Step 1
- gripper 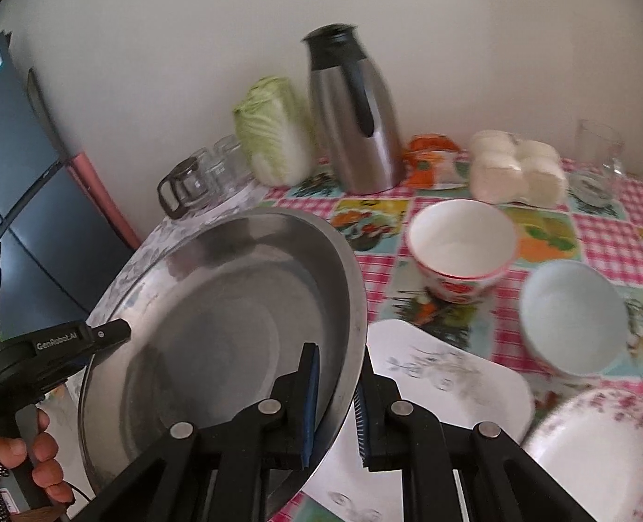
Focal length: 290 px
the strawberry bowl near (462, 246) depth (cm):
29.0
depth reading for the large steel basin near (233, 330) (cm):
17.5
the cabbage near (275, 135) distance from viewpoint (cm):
44.9
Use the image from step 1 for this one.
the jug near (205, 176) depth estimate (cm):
57.8
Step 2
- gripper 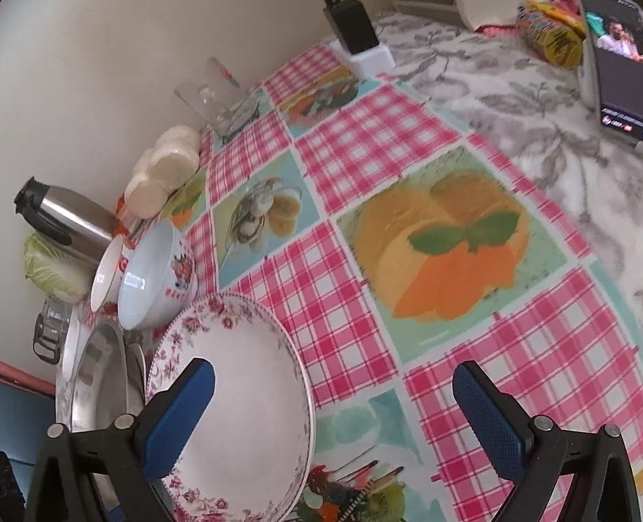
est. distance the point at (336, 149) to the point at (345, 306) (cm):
14.9
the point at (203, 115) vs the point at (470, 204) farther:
point at (203, 115)
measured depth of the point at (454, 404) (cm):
12.0
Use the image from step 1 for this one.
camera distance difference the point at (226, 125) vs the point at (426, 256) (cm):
40.7
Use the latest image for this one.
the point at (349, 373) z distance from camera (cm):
15.8
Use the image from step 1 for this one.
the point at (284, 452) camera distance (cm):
6.1
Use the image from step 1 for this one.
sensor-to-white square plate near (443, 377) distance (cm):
21.3
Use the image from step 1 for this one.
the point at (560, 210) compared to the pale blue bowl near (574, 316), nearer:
pale blue bowl near (574, 316)
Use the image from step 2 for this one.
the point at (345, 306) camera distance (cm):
17.8
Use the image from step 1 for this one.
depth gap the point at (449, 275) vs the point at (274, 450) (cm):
16.1
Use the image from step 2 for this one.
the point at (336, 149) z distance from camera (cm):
24.9
